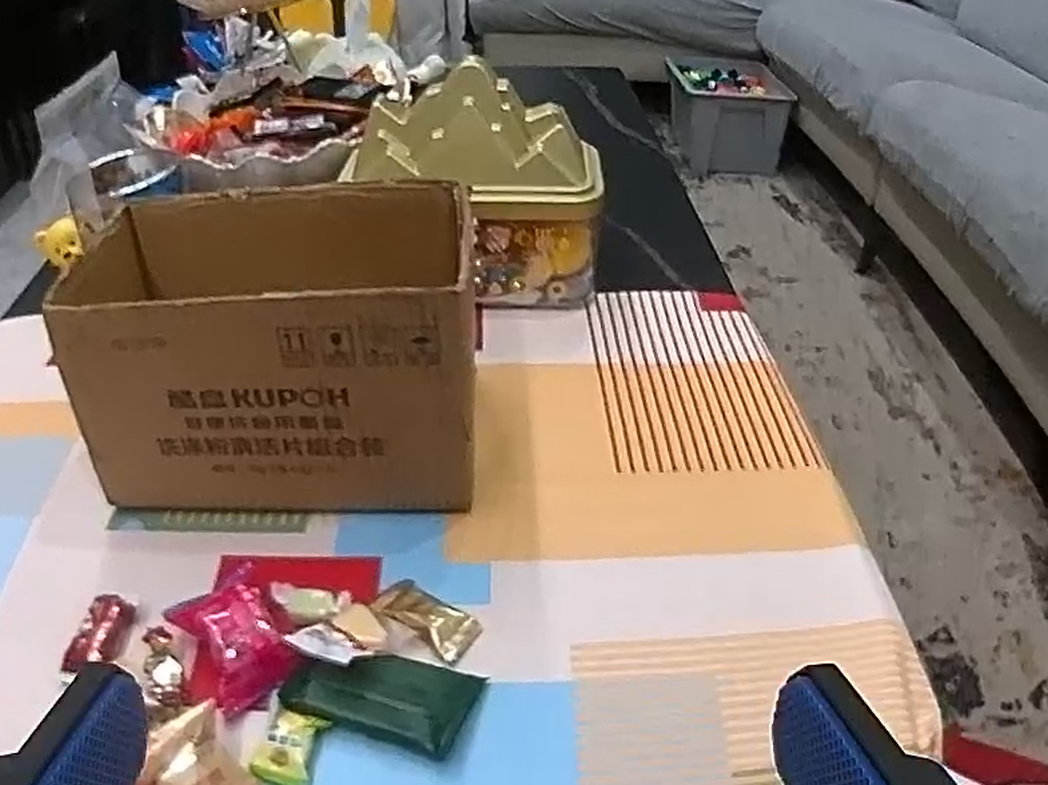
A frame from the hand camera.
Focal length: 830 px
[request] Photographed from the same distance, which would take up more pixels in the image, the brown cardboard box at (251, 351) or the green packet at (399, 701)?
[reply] the brown cardboard box
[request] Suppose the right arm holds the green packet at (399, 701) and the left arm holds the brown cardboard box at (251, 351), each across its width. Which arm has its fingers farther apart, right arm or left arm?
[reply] left arm
